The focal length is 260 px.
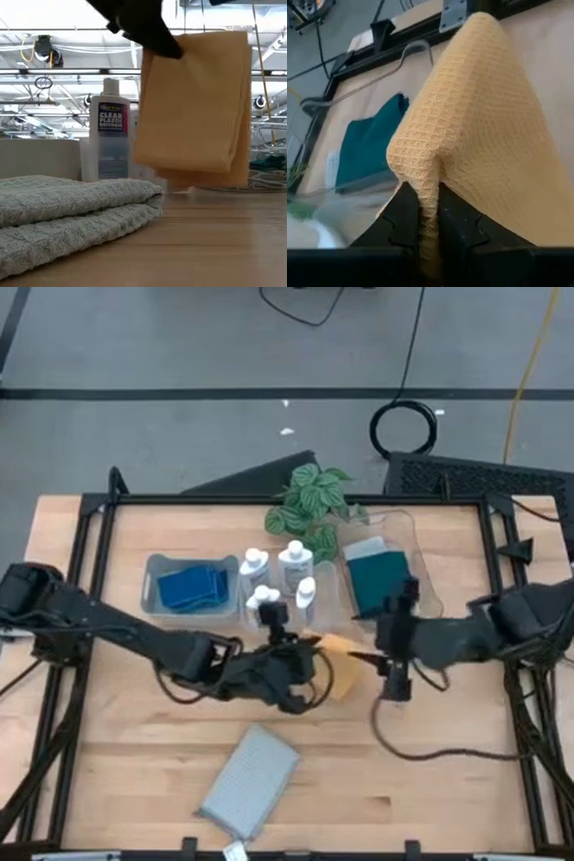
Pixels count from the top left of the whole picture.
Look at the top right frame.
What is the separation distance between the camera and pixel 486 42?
0.12m

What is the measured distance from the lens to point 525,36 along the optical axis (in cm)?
40.4

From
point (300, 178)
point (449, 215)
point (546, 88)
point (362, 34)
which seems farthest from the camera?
point (362, 34)

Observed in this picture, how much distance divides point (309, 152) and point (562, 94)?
446 mm

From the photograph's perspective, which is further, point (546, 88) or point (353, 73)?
point (353, 73)

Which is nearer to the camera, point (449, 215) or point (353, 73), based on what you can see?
point (449, 215)

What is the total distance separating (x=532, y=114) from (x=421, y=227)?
0.09 m

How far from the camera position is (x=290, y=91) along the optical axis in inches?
120.77

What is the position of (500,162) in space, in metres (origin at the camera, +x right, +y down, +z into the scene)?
(0.033, 0.009, 0.128)

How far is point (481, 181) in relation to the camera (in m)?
0.12

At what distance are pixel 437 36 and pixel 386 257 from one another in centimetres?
50.2

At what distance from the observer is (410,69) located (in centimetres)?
50.4

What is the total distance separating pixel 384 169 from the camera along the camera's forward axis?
0.32 m

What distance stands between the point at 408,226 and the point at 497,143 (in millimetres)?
72

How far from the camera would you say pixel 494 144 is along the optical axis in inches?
4.90

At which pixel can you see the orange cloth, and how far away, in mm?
(489,136), 122 mm

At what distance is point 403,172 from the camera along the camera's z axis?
0.10 m

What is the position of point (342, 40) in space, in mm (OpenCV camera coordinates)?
(-1088, -1277, 3080)
